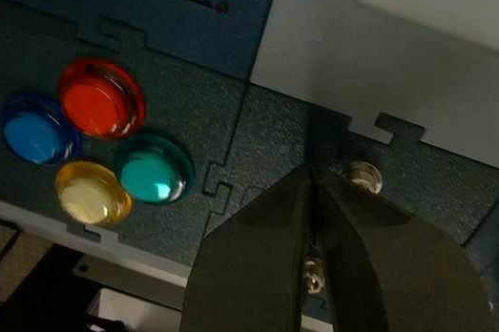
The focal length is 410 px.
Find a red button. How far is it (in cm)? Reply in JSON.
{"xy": [99, 90], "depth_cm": 13.9}
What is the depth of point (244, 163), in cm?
15.4
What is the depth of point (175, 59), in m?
0.14
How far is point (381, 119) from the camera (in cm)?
13.8
